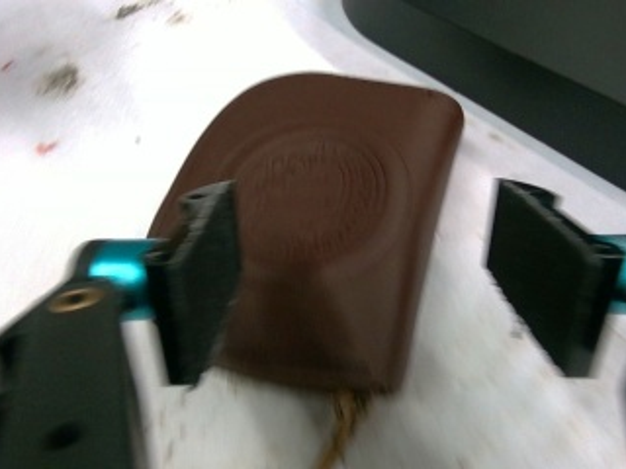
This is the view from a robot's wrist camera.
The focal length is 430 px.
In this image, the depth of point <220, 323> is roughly 9 centimetres.
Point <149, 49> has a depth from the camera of 24 centimetres.
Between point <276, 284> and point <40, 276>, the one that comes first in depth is point <276, 284>.
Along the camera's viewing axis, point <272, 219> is 12 centimetres out.
